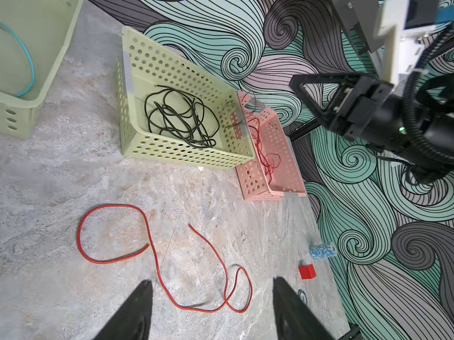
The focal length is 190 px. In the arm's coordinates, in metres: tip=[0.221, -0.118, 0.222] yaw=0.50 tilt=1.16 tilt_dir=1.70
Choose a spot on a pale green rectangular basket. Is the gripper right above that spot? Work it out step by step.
Pale green rectangular basket: pixel (150, 66)
Where the gripper would land: (101, 296)
Error right in the picture ≈ -0.023 m (measured parallel to the ground, though from here the point appears right of the landing spot)
Error up in the picture ≈ 0.392 m
Picture right, in the arm's axes = (cos(yaw), sin(yaw)) = (cos(0.50), sin(0.50)) = (0.878, 0.479)
Picture up, in the arm's axes = (-sin(yaw), cos(yaw)) = (-0.479, 0.878)
Move = error right · picture right + error up · picture up = -0.023 · (0.878, 0.479) + 0.392 · (-0.479, 0.878) = (-0.208, 0.333) m
Target = tip + move = (0.221, -0.118) + (-0.208, 0.333) = (0.013, 0.215) m
Length of the move = √((-0.208)² + 0.333²) = 0.393 m
Lined up (within 0.02 m)? 0.393 ≥ 0.02, so no
